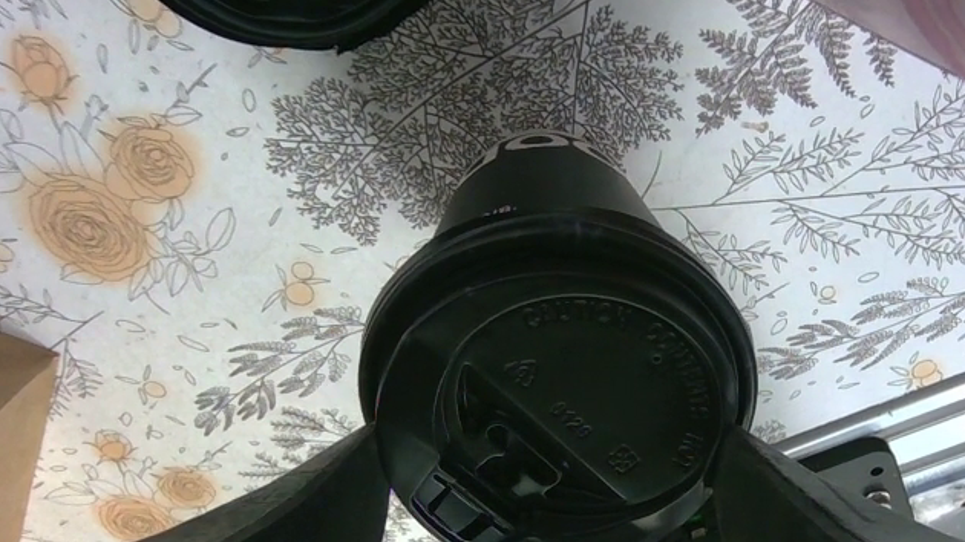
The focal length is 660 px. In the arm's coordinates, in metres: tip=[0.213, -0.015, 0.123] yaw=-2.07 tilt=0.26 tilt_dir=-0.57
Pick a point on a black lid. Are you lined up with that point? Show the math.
Black lid: pixel (316, 16)
Spot straight below the gripper: (551, 437)
Gap right in the picture ~ -0.056 m
Gap up in the picture ~ 0.077 m
Picture right, in the arm's axes = (cos(yaw), sin(yaw)) = (cos(-2.07), sin(-2.07)) = (-0.479, -0.878)
Picture up, in the arm's axes = (-sin(yaw), cos(yaw)) = (0.878, -0.479)
Move = gap right * picture right + gap up * picture up = -0.056 * (-0.479, -0.878) + 0.077 * (0.878, -0.479) = (0.094, 0.012) m
New position = tip + move = (0.213, -0.015) + (0.094, 0.012) = (0.307, -0.003) m
Length of the move = sqrt(0.094**2 + 0.012**2) = 0.095 m
Lined up (within 0.02 m)? 0.095 >= 0.02, so no
